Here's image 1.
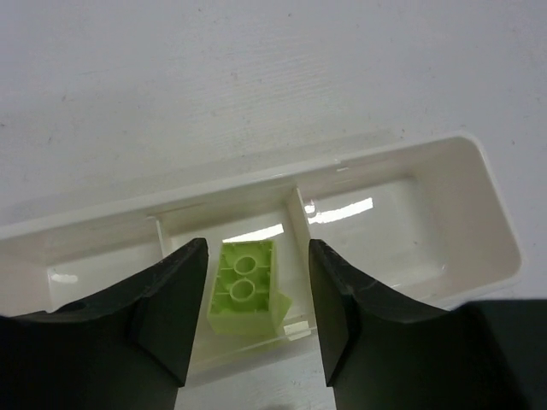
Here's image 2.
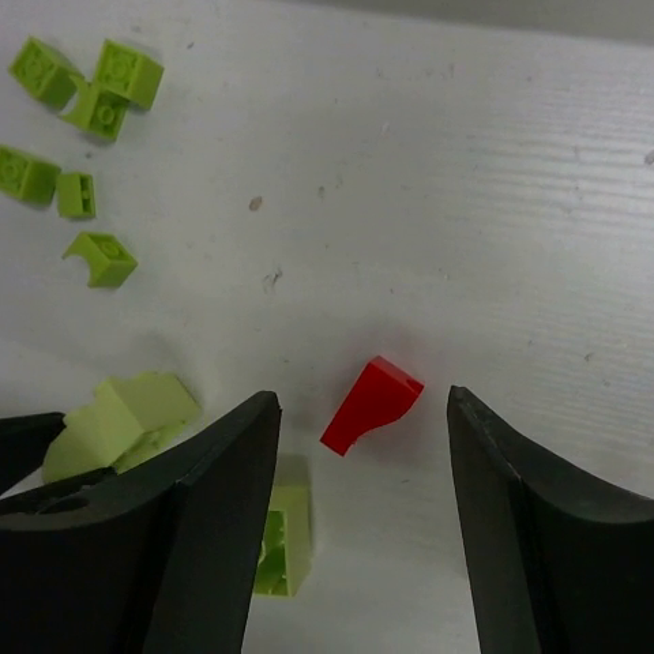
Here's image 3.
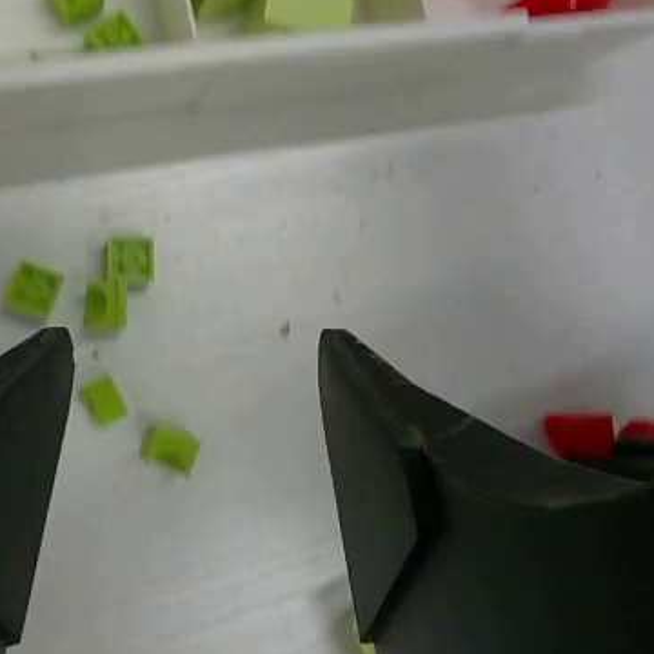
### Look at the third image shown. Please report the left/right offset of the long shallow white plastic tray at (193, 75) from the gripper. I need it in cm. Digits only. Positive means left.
+0.6

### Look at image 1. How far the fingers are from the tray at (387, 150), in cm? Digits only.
10.2

